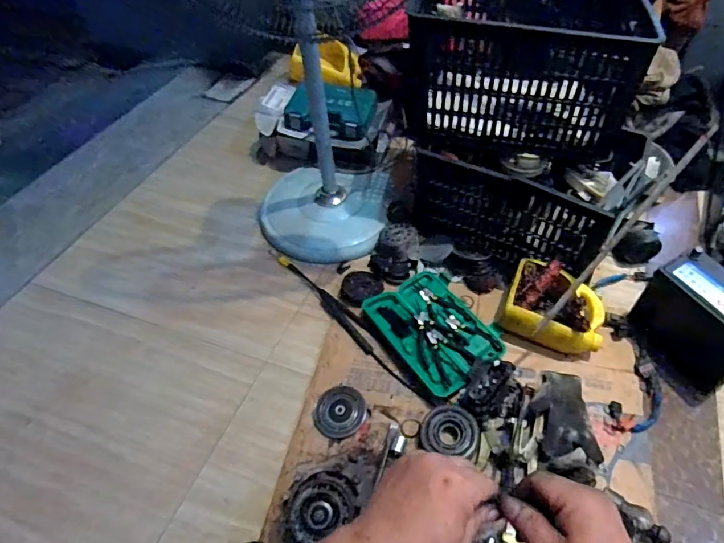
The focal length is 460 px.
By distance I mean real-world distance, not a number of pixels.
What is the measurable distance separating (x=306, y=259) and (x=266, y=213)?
206 mm

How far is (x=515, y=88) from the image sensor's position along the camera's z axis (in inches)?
36.71

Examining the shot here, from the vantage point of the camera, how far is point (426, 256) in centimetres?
118.8

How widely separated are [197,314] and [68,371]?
10.88 inches

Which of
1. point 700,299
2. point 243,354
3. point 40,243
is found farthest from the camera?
point 40,243

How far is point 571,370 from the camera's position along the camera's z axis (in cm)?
95.6

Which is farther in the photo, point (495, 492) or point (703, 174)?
point (703, 174)

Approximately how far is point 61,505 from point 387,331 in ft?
2.21

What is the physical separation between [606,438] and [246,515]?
702mm

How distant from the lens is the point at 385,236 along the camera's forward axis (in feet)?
3.91

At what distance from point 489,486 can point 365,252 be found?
0.92 metres

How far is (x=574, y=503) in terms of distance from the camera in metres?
0.32

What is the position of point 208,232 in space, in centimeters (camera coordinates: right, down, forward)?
(-42.3, -11.0, 135.5)

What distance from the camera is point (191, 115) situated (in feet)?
5.97

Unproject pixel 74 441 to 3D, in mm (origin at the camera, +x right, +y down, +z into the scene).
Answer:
(-556, 334, 989)

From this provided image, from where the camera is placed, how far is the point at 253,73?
6.343 ft

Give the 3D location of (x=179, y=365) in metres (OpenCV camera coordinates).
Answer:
(-0.395, 0.207, 1.076)

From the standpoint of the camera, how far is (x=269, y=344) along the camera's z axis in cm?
107.8

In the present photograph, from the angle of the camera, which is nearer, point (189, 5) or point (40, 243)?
point (40, 243)

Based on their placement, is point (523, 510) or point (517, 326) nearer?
point (523, 510)

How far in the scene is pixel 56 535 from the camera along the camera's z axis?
2.914 feet

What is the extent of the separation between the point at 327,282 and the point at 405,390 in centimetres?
34.7

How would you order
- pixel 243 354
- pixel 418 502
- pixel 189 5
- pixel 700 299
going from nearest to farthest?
pixel 418 502 → pixel 700 299 → pixel 243 354 → pixel 189 5
